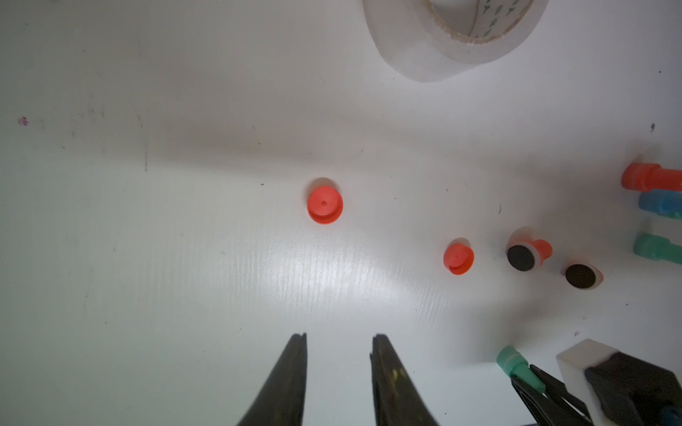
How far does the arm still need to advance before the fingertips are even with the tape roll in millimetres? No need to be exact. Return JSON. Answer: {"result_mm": 86}
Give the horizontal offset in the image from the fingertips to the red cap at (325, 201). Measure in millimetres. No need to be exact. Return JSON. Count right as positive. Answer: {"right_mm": -11}
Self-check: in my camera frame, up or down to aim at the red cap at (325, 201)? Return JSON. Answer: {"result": "up"}
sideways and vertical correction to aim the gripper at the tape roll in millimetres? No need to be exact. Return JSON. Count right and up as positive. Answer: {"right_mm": 51, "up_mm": 108}
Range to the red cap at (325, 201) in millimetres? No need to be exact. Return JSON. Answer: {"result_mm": 176}
